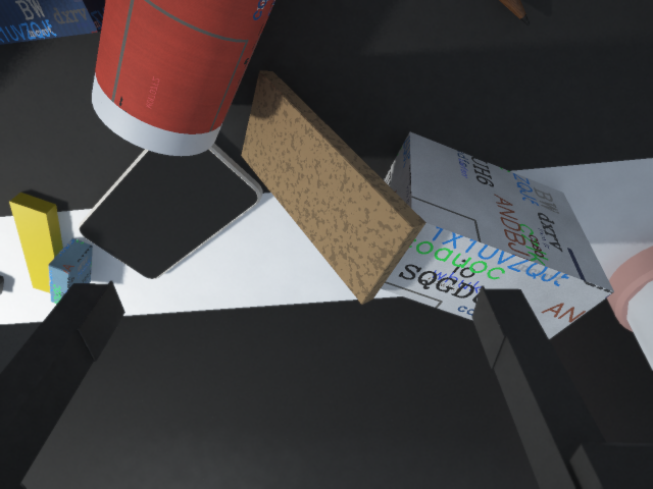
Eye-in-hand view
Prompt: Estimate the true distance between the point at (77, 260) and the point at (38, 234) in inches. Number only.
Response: 1.5

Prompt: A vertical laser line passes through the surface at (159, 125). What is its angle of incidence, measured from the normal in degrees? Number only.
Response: 19

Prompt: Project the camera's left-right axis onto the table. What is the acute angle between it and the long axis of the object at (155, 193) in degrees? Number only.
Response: 42

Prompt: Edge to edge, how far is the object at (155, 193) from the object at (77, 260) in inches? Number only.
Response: 0.5

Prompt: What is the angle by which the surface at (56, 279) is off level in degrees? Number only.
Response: 0

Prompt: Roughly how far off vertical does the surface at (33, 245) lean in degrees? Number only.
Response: 90

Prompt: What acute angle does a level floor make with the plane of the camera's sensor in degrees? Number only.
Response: 43

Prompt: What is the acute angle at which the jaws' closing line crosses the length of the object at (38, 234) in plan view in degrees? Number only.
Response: 70

